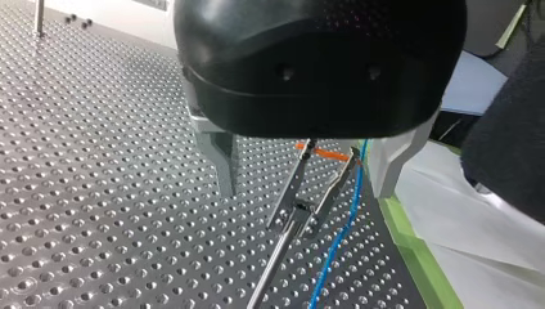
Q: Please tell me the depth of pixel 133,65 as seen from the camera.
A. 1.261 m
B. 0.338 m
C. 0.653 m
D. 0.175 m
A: C.
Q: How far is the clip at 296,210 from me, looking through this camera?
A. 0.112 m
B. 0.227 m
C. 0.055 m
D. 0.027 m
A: B.
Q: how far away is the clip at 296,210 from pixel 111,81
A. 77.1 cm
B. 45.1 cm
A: B.
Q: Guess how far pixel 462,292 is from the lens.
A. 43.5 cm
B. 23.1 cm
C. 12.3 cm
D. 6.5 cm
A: A.
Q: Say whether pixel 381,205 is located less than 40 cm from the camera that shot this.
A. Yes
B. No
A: B.
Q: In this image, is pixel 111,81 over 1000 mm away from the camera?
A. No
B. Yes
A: A.
